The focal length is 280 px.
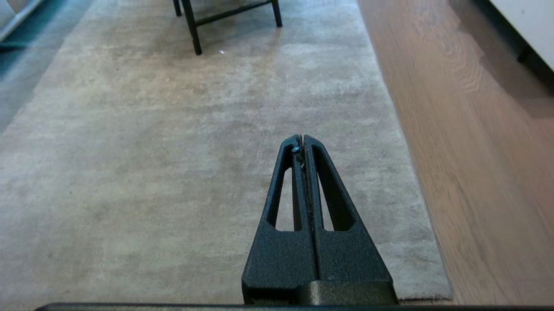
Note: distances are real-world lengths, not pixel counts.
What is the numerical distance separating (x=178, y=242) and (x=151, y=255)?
3.05 inches

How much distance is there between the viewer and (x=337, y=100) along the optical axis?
1.008m

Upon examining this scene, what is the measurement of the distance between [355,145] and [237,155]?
384 millimetres

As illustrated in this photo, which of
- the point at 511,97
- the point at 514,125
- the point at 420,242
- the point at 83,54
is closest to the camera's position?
the point at 420,242

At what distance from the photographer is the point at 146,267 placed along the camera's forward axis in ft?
2.394

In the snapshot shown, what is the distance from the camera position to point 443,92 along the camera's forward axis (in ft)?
3.289

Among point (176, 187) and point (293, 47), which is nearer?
point (176, 187)

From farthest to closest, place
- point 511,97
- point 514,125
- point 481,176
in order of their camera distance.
point 511,97
point 514,125
point 481,176

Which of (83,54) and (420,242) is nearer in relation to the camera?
(420,242)

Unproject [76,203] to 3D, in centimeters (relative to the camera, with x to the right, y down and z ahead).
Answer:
(-61.4, 13.0, 85.4)

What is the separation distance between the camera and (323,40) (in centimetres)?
121.5

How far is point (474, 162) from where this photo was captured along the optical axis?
32.75 inches

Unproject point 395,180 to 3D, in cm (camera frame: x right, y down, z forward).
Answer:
(35.6, 5.8, 81.4)

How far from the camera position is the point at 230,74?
1.129 meters

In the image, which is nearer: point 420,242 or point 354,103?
point 420,242

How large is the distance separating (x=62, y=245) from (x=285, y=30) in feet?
3.874

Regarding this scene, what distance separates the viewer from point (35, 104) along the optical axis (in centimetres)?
111.5

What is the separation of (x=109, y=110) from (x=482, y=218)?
1290mm

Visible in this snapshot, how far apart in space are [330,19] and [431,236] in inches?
41.72

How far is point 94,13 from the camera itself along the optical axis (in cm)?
147.4

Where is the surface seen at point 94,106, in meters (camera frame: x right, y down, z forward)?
(-0.710, -0.219, 1.082)

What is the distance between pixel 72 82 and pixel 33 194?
1.769 ft

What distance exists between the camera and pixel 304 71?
3.648 ft
